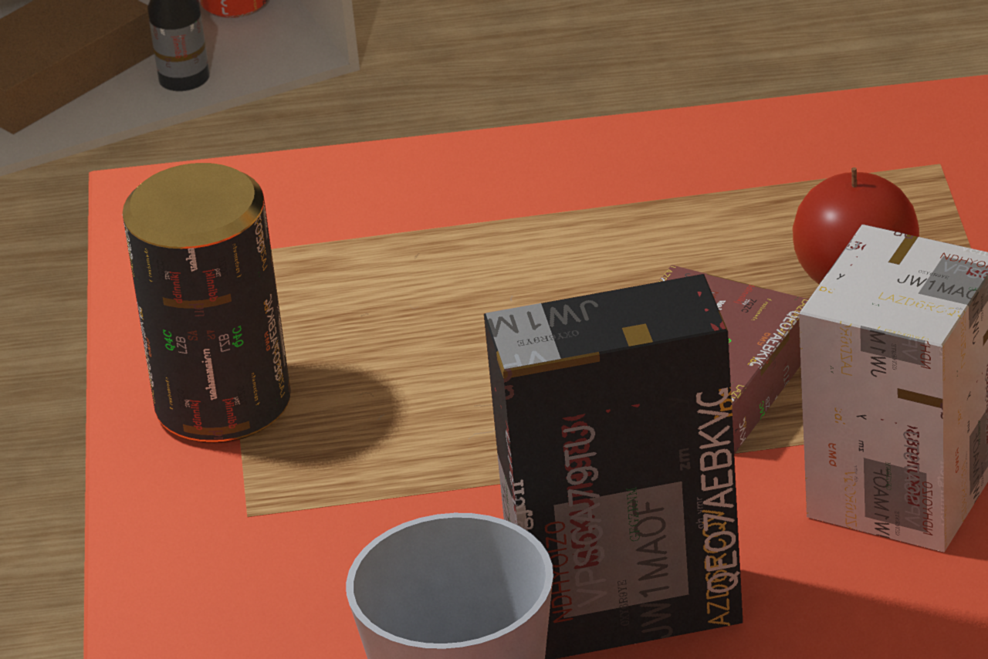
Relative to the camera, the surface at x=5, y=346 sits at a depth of 3.26 meters.
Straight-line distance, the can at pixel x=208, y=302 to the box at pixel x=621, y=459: 0.25 meters.
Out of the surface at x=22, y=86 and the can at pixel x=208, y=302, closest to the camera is the can at pixel x=208, y=302.
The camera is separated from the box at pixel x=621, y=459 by 1.64 meters.
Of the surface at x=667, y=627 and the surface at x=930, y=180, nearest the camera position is the surface at x=667, y=627.
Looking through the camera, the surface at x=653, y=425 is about 1.63 meters away.
